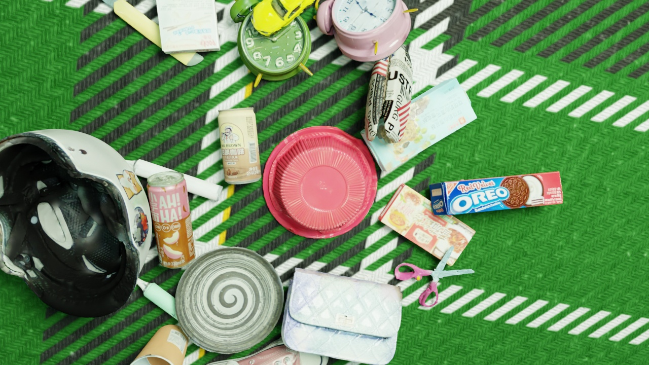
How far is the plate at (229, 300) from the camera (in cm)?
78.2
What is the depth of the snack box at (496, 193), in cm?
76.8
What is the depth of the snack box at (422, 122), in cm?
75.4
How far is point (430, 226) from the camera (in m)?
0.784
